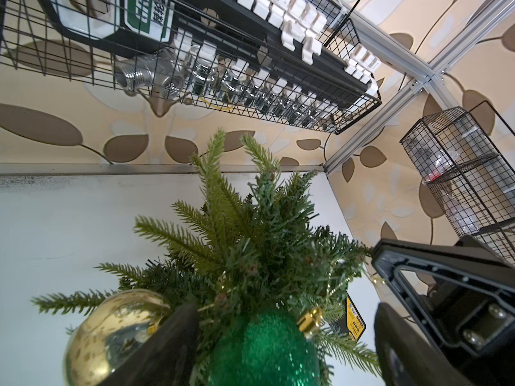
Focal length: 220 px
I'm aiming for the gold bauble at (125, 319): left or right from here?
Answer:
Left
